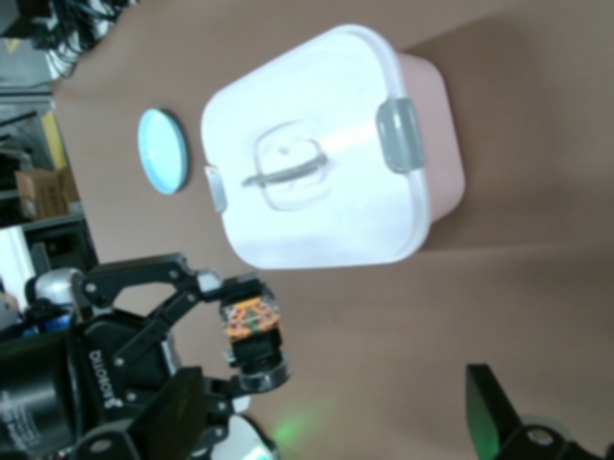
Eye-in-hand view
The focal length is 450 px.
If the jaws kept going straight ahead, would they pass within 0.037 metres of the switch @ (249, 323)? no
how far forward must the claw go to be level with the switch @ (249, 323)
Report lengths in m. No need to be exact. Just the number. 0.13
